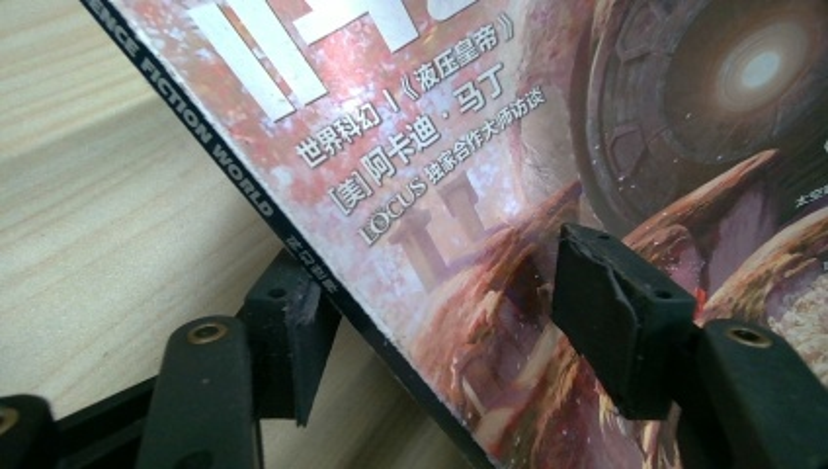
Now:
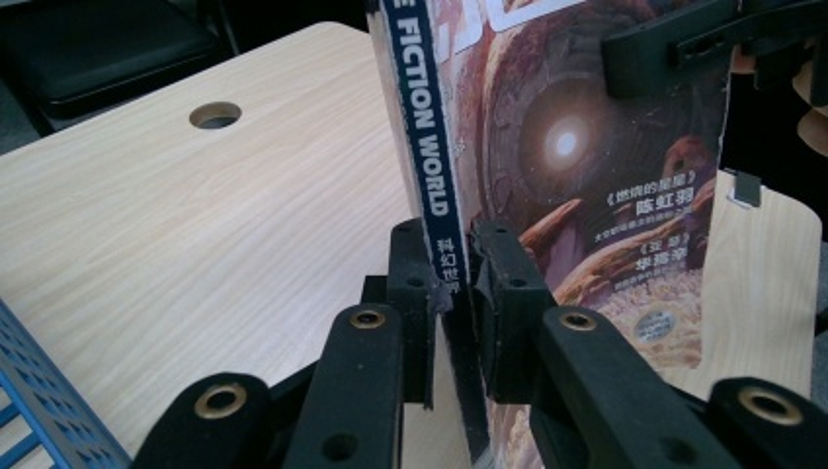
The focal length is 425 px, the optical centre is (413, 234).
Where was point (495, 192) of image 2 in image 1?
moved
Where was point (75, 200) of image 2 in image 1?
out of view
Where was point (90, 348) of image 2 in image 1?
out of view
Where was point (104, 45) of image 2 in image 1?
out of view
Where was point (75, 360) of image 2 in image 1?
out of view
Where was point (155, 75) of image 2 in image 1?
out of view
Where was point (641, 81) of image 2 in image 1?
moved
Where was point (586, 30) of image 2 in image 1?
moved
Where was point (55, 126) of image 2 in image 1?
out of view
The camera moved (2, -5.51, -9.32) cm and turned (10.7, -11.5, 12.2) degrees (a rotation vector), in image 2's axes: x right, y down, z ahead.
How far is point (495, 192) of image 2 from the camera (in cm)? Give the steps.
In image 1: it moved, so can't triangulate
Estimated depth ≈ 14.7 cm
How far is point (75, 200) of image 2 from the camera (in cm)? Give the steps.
In image 1: out of view, so can't triangulate
Estimated depth ≈ 33.4 cm
